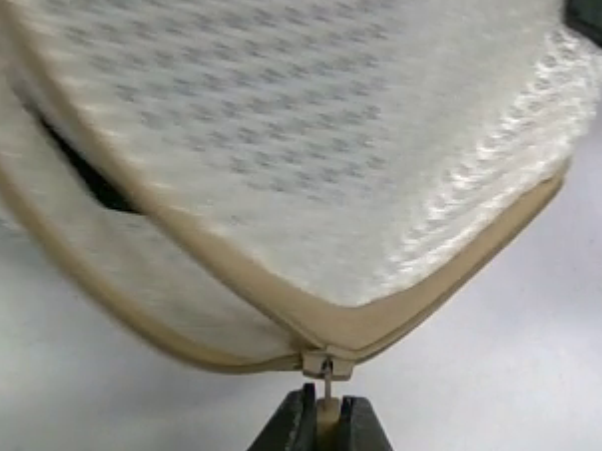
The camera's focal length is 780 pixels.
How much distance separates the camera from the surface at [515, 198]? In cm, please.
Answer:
Approximately 16.7 cm.
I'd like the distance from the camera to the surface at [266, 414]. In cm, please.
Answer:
Approximately 26.0 cm.
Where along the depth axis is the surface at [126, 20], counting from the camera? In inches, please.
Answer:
Approximately 4.8 in.
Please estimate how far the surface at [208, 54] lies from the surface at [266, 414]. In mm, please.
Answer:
Approximately 158 mm.
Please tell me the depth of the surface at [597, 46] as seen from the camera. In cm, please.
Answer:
Approximately 17.6 cm.
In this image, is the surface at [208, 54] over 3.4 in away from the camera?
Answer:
Yes.
